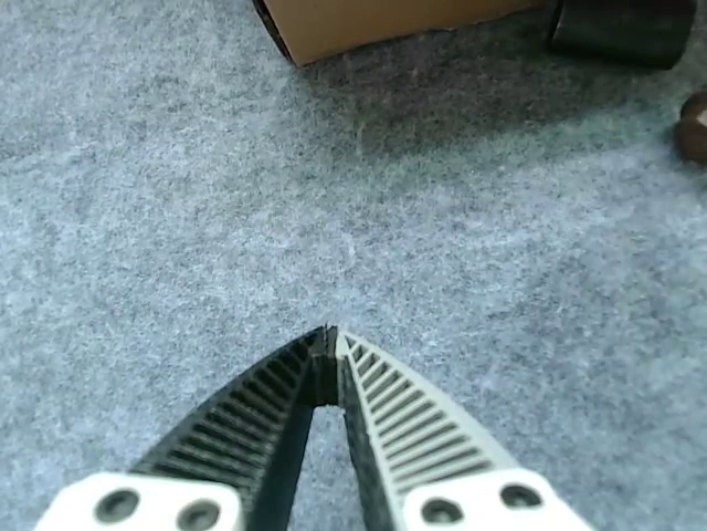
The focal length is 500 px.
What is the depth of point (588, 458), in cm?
12.3
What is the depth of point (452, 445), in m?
0.09
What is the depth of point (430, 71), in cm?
14.5
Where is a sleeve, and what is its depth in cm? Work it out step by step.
Location: (619, 28)
Opposite edges: (548, 34), (689, 34)
Apparent size = 689 - 548 = 141 px
Physical size ≈ 3.6 cm
Distance from the camera = focal length · physical size / apparent size = 500 · 3.6 / 141 = 12.8 cm
